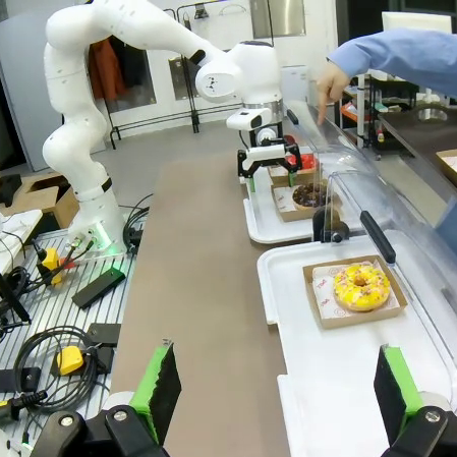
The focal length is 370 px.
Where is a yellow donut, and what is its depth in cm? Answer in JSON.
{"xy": [362, 287], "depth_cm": 57.7}
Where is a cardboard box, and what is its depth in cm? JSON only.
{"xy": [348, 318], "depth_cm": 55.0}
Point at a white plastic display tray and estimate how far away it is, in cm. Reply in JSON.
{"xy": [331, 409], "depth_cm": 44.8}
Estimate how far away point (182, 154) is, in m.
3.355
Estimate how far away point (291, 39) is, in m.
3.591
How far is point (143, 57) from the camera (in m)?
3.444
